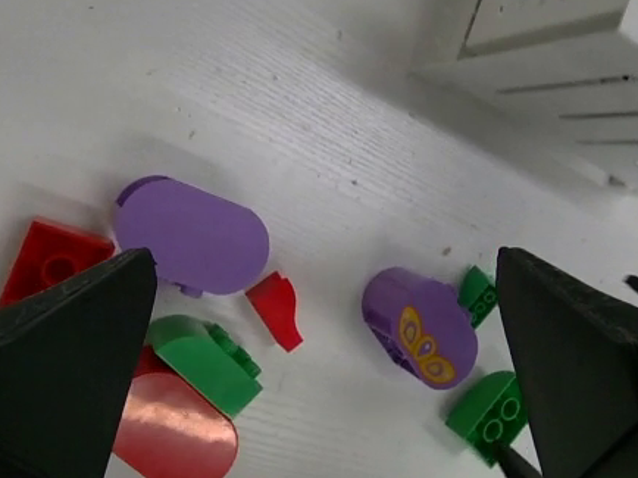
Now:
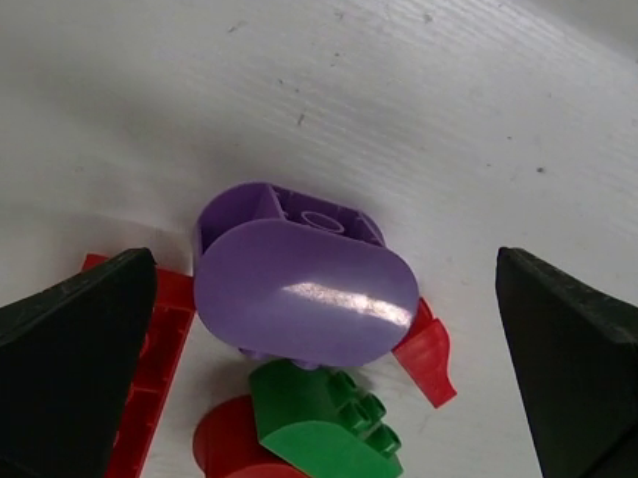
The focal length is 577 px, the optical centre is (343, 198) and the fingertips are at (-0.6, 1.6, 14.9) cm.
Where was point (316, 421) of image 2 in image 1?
[197, 337]
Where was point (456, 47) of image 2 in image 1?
[293, 97]
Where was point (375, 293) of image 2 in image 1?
[240, 238]
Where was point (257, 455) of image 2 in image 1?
[155, 364]
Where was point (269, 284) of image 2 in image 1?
[168, 225]
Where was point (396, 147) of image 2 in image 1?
[256, 159]
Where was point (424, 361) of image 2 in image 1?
[276, 312]
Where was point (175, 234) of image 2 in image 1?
[100, 210]
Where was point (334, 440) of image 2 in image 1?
[211, 354]
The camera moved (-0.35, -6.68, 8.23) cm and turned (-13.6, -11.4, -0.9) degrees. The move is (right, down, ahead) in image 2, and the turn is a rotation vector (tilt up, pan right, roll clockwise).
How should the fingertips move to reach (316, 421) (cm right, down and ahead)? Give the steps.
Same point in image 1: (197, 337)
Lens distortion: small
With the camera's turn undone = (197, 337) rotated by (13.6, 11.4, 0.9) degrees = (317, 194)
Disparity in y = 194 - 421 = -227 px
Pixels from centre = 194 - 198 = -4 px
Depth = (focal length * move down - pixels from centre * move ahead) / disparity = (577 * (-6.68) - (-4) * 8.23) / (-227) = (-3854.36 - (-32.92)) / (-227) = -3821.44 / (-227) = 16.8 cm
Right of the camera = (x - centre x) * depth / focal length = (316 - 343) * 16.8 / 577 = -0.8 cm
Down from the camera = (y - centre y) * depth / focal length = (421 - 198) * 16.8 / 577 = 6.5 cm
Offset = (right, down, depth) - fingertips = (-0.8, 6.5, 16.8) - (-0.6, 1.6, 14.9) = (-0.2, 4.9, 1.9) cm
Would closing now pinch that exact spot? no
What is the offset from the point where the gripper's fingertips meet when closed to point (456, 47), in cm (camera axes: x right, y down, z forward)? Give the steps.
Same point in image 1: (293, 97)
Lens distortion: small
With the camera's turn undone = (293, 97) rotated by (13.6, 11.4, 0.9) degrees = (412, -54)
Disparity in y = -54 - 47 = -101 px
Pixels from centre = -54 - 198 = -252 px
Depth = (focal length * move down - pixels from centre * move ahead) / disparity = (577 * (-6.68) - (-252) * 8.23) / (-101) = (-3854.36 - (-2073.96)) / (-101) = -1780.4 / (-101) = 17.6 cm
Right of the camera = (x - centre x) * depth / focal length = (456 - 343) * 17.6 / 577 = 3.4 cm
Down from the camera = (y - centre y) * depth / focal length = (47 - 198) * 17.6 / 577 = -4.6 cm
Offset = (right, down, depth) - fingertips = (3.4, -4.6, 17.6) - (-0.6, 1.6, 14.9) = (4.0, -6.2, 2.7) cm
Would closing now pinch that exact spot? no
